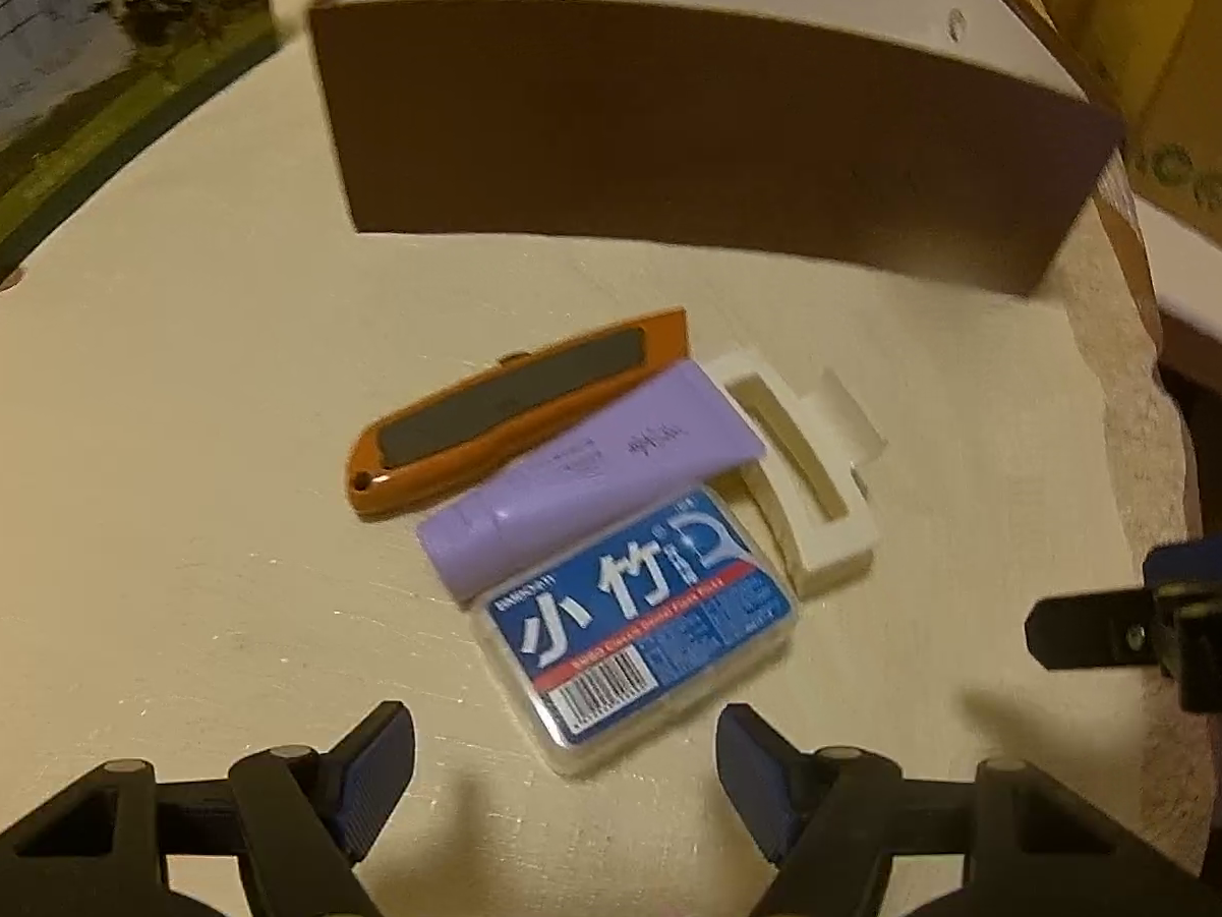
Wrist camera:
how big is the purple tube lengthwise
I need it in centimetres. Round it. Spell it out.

eleven centimetres

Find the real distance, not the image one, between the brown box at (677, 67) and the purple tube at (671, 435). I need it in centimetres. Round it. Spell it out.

fourteen centimetres

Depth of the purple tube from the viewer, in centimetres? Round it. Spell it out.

twenty-four centimetres

